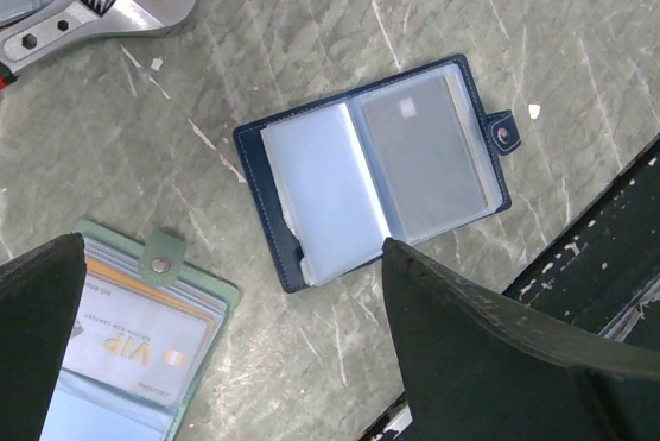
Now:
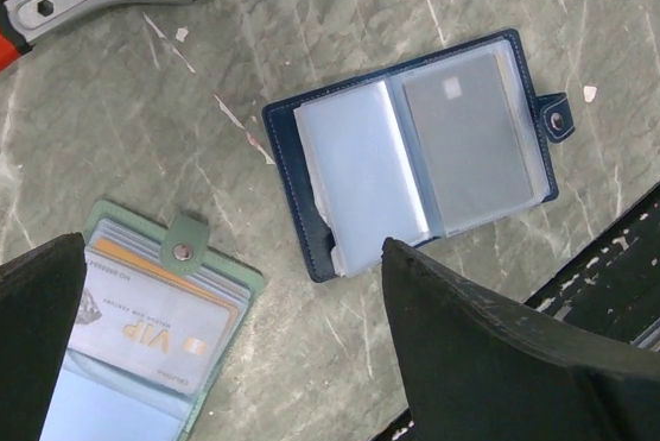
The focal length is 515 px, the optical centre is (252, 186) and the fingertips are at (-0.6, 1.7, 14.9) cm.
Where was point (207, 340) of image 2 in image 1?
[185, 352]
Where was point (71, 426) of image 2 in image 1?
out of view
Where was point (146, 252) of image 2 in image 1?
[126, 268]
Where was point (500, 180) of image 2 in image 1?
[456, 191]
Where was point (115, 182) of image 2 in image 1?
[96, 202]
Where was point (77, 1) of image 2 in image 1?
[59, 35]
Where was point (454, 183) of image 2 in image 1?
[413, 196]
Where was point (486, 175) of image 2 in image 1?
[443, 188]
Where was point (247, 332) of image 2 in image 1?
[224, 343]
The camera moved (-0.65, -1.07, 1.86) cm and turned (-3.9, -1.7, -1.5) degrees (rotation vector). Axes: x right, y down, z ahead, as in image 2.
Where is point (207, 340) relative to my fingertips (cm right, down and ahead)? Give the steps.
Same point in image 1: (185, 352)
Lens distortion: small
Corrected for the turn = (185, 352) rotated by (3.9, 1.7, 1.5) degrees = (198, 312)
Disparity in y = 312 - 340 = -28 px
Pixels from centre = 312 - 186 = 126 px
Depth = (focal length * move down - pixels from centre * move ahead) / disparity = (515 * (-1.07) - 126 * 1.86) / (-28) = (-551.05 - 234.36) / (-28) = -785.41 / (-28) = 28.1 cm
Right of the camera = (x - centre x) * depth / focal length = (207 - 252) * 28.1 / 515 = -2.5 cm
Down from the camera = (y - centre y) * depth / focal length = (340 - 186) * 28.1 / 515 = 8.4 cm
From the fingertips = (right, down, depth) - fingertips = (-2.5, 8.4, 28.1) - (-0.6, 1.7, 14.9) = (-1.9, 6.7, 13.2) cm
Would the fingertips close on that exact spot? no
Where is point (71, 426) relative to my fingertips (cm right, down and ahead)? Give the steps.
Same point in image 1: out of view, so can't triangulate
Depth by eye: about 28.4 cm
Right of the camera: about -10.1 cm
Down from the camera: about 13.4 cm
From the fingertips = (right, down, depth) - fingertips = (-10.1, 13.4, 28.4) - (-0.6, 1.7, 14.9) = (-9.5, 11.7, 13.5) cm
Would the fingertips close on that exact spot? no
